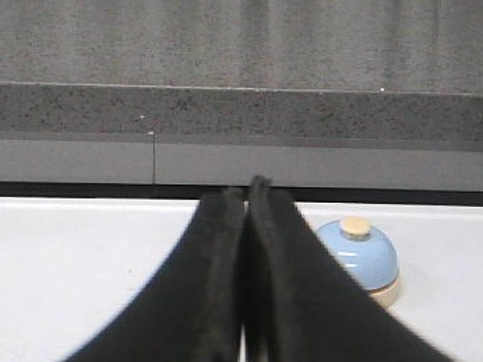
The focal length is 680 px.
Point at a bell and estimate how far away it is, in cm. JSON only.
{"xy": [358, 257], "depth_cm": 42.5}
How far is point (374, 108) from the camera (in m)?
0.521
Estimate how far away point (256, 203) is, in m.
0.118
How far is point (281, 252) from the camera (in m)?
0.097
